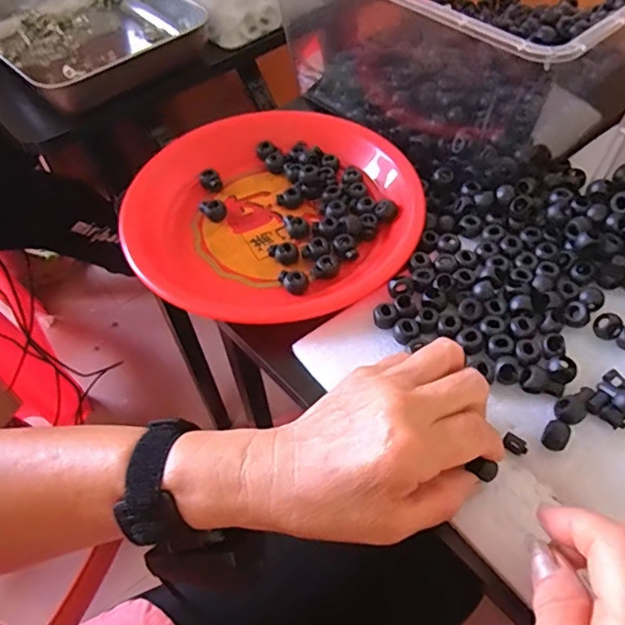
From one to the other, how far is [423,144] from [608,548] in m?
0.355

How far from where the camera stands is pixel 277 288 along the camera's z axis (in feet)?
1.335

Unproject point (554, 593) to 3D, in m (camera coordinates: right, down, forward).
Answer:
(0.103, 0.120, 0.232)

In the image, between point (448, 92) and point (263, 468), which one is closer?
point (263, 468)

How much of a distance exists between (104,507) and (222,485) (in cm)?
7.0

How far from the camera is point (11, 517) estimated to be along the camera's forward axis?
0.301 metres

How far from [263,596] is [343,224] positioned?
0.295 m

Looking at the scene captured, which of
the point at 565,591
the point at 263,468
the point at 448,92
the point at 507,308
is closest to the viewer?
the point at 565,591

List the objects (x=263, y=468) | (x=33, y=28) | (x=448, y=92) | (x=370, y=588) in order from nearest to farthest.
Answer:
(x=263, y=468) → (x=370, y=588) → (x=448, y=92) → (x=33, y=28)

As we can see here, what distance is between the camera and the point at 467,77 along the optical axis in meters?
0.472

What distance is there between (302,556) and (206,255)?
0.816ft

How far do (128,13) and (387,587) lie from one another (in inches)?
28.64

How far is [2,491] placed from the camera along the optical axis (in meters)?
0.297

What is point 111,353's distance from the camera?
1.300 metres

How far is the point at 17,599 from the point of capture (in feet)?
3.279

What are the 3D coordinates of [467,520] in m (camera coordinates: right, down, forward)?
(0.085, 0.115, 0.302)

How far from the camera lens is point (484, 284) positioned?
379 millimetres

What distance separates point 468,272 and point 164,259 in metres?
0.220

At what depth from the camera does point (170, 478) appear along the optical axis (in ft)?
0.935

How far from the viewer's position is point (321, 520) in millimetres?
266

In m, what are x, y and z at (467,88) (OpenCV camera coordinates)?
(0.129, -0.186, 0.466)

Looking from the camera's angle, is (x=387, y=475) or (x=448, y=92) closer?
(x=387, y=475)

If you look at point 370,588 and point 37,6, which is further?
point 37,6
